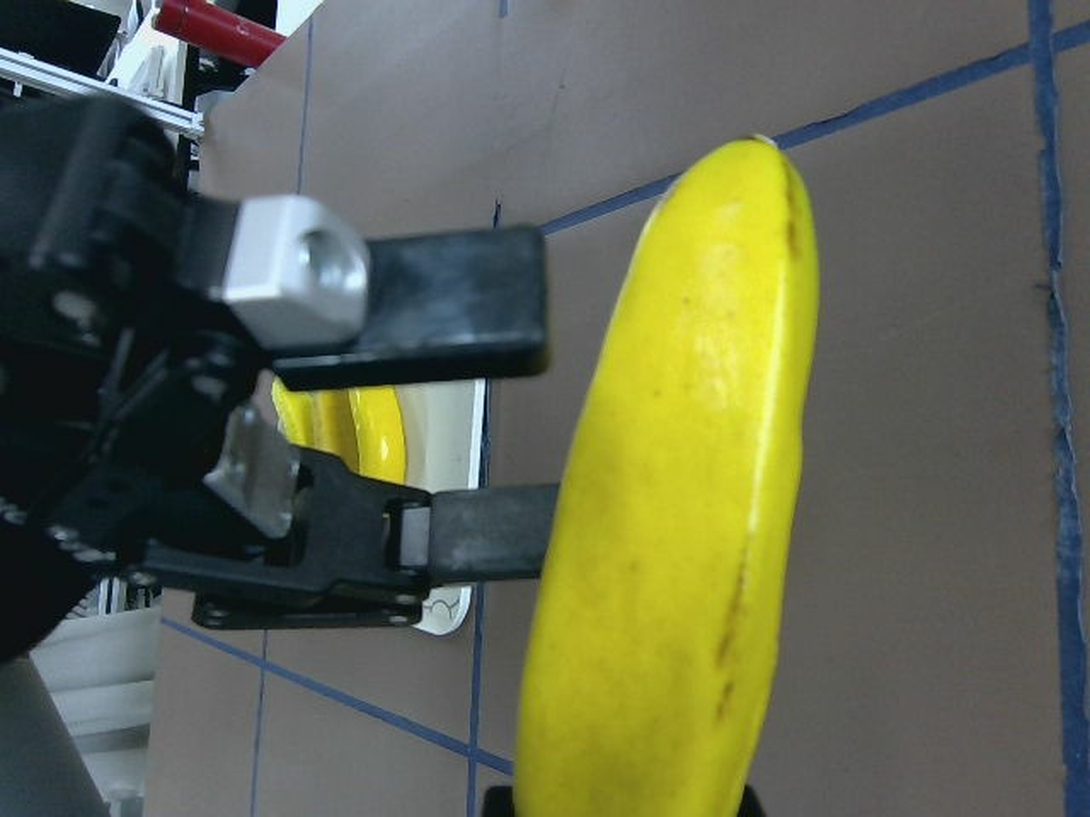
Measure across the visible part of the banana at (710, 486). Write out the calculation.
Actual size ≈ 3.9 cm
Edges: (565, 467), (795, 498)
Apparent size = sqrt((795 - 565)^2 + (498 - 467)^2) = 232 px
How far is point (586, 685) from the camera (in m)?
0.12
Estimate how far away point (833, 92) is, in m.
0.43
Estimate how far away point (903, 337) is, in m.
0.39
